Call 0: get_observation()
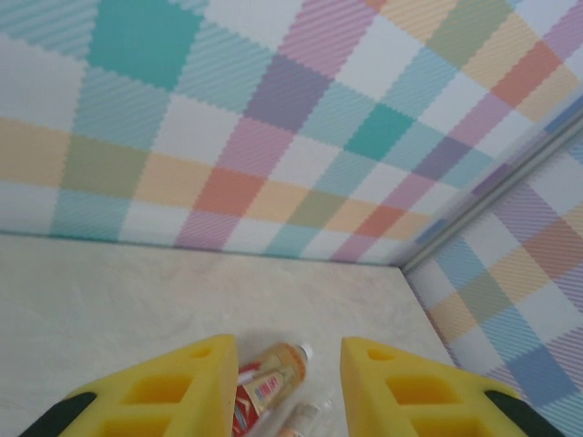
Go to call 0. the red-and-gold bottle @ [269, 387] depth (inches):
16.9
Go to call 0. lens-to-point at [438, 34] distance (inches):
17.6
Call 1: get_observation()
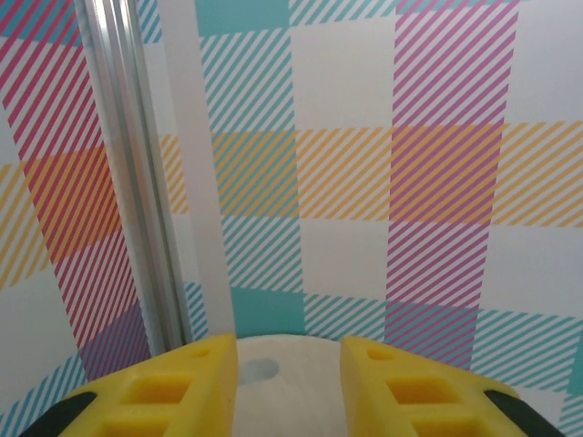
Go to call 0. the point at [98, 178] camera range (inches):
17.8
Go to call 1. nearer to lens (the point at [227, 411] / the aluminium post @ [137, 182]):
point at [227, 411]
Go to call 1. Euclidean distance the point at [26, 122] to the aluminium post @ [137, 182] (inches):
4.4
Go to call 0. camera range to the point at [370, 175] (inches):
24.4
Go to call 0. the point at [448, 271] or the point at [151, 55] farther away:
point at [448, 271]
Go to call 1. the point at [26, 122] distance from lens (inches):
10.5
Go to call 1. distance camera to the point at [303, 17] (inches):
11.8
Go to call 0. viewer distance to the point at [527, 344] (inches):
27.5
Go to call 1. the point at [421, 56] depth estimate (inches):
11.3
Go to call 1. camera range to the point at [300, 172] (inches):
13.7
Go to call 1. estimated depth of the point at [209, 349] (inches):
3.2
